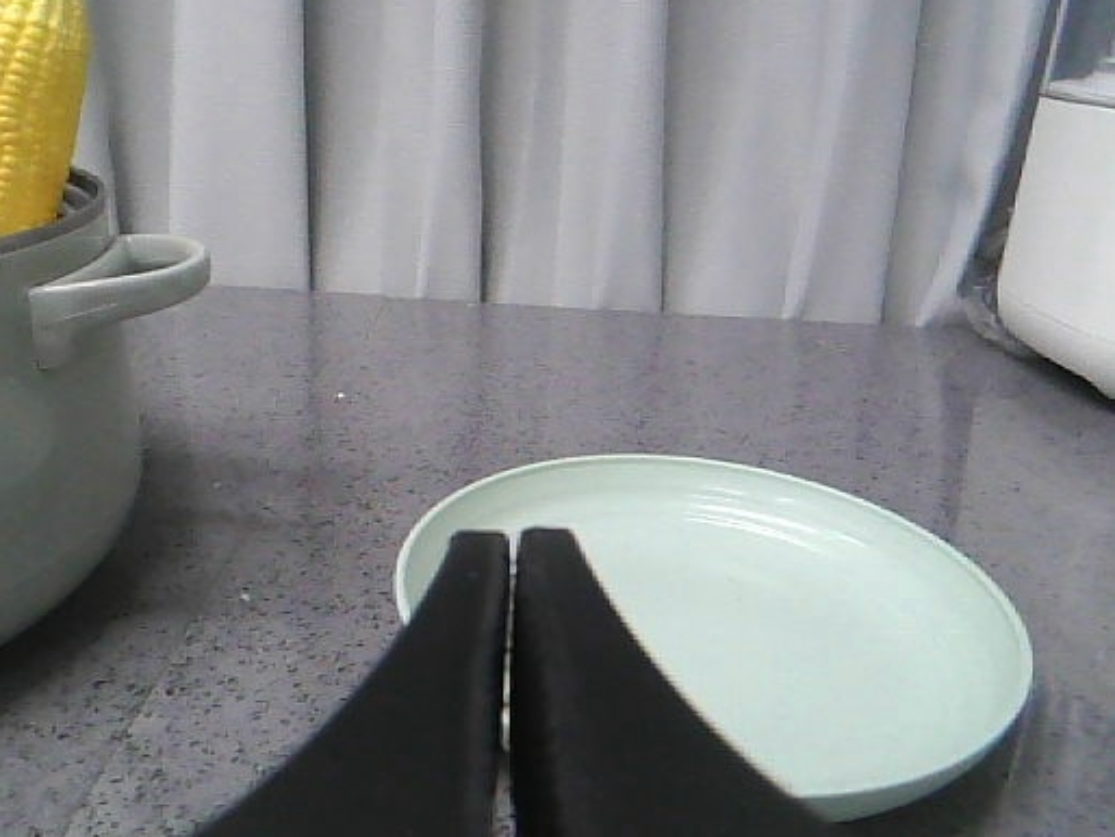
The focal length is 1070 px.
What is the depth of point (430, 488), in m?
0.471
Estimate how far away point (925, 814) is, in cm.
29.5
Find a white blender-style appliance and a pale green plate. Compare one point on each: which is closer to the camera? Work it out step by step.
White blender-style appliance: pixel (1107, 254), depth ≈ 58.6 cm
Pale green plate: pixel (855, 655), depth ≈ 35.1 cm
Comparison: 35.1 < 58.6
Closer: pale green plate
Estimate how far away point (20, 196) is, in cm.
34.2
